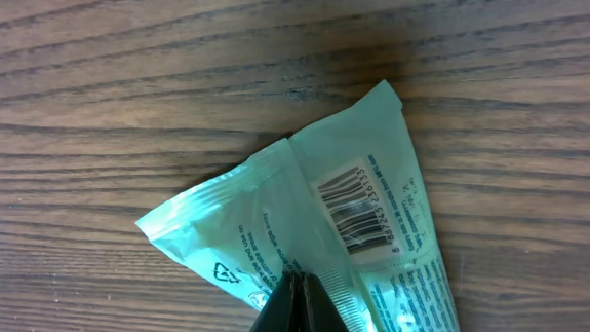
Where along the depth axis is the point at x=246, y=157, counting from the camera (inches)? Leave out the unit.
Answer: 4.3
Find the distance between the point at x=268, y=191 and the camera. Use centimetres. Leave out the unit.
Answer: 11.0
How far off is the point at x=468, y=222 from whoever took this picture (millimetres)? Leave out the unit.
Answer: 106
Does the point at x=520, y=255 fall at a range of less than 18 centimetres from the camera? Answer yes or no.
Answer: yes
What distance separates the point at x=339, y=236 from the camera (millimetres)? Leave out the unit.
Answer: 110
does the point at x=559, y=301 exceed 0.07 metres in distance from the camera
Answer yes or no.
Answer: yes
